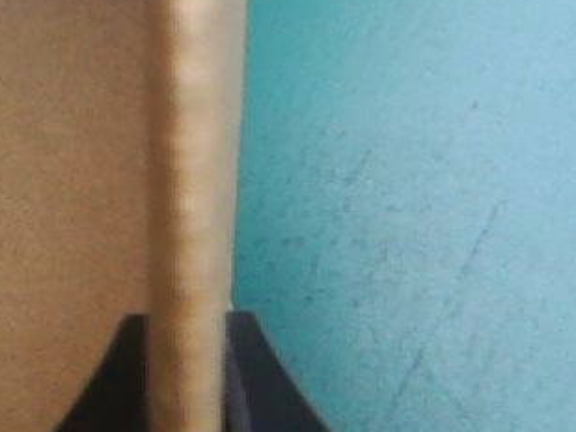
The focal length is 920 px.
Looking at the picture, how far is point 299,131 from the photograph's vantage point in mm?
336

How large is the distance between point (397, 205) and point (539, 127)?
0.181ft

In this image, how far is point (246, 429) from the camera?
0.299 feet

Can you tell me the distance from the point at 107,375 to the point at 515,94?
260 mm

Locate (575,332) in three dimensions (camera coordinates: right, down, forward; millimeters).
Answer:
(91, 36, 313)

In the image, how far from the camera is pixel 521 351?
1.028 feet

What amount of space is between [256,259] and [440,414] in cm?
7.8

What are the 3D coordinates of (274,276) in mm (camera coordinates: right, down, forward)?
(-5, 21, 325)

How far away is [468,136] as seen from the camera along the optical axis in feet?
1.09

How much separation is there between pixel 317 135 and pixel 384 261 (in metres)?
0.05

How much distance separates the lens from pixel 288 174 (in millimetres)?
333

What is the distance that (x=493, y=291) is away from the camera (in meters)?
0.32

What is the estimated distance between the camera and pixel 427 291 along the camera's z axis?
0.32 meters

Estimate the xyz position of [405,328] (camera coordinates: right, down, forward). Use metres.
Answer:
(0.038, 0.037, 0.318)

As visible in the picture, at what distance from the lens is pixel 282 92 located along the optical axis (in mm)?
340

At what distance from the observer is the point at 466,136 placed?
0.33 metres
